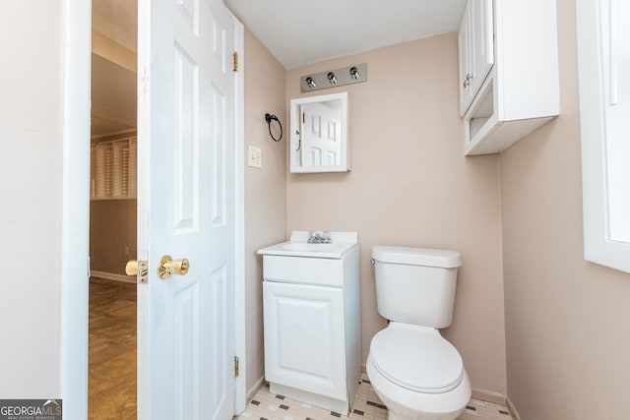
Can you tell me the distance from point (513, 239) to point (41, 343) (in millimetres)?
1792

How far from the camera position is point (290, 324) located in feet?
4.52

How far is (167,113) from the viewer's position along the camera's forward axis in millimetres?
793

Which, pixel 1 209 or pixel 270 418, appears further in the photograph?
pixel 270 418

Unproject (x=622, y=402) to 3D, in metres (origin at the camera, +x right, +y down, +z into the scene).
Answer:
(0.76, 0.47, 0.62)

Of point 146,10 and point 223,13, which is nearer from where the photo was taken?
point 146,10

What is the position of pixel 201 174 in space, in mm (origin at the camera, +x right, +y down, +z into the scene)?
(-448, -140, 998)

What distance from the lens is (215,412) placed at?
42.8 inches

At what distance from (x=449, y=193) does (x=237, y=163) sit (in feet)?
4.03

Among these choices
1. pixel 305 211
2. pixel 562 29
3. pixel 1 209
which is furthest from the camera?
pixel 305 211

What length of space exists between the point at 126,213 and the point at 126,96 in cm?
209

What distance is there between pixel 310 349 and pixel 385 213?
0.91m

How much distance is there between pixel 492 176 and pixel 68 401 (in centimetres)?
193

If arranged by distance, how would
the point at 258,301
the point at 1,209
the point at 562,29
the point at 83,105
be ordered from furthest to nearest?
1. the point at 258,301
2. the point at 562,29
3. the point at 83,105
4. the point at 1,209

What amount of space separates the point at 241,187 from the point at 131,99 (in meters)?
1.85

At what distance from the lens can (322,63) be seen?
5.90ft

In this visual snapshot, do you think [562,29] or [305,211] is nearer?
[562,29]

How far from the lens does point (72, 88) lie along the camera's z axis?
0.65 meters

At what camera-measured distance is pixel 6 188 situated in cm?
56

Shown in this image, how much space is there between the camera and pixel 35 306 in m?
0.60

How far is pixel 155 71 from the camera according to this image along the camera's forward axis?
28.7 inches

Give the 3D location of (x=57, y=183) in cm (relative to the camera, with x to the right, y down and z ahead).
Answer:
(-64, -7, 63)

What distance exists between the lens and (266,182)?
160 cm
